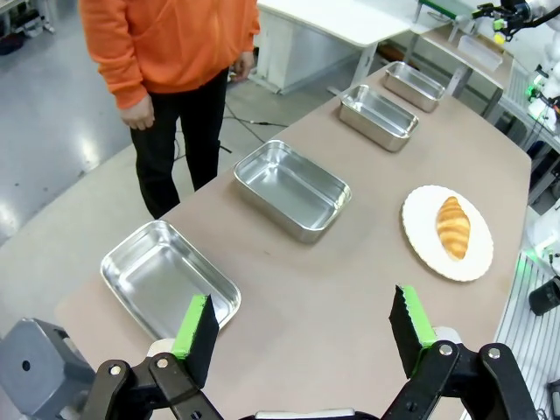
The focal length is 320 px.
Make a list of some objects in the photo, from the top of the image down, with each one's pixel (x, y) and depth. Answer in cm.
white table: [361, 24]; 118.9 cm
clear plastic container: [468, 45]; 125.1 cm
silver metal tray: [400, 78]; 89.3 cm
silver metal tray: [374, 115]; 74.8 cm
silver metal tray: [301, 197]; 56.0 cm
white plate: [419, 211]; 59.0 cm
croissant: [453, 226]; 54.9 cm
silver metal tray: [156, 273]; 44.3 cm
white table: [311, 330]; 44.2 cm

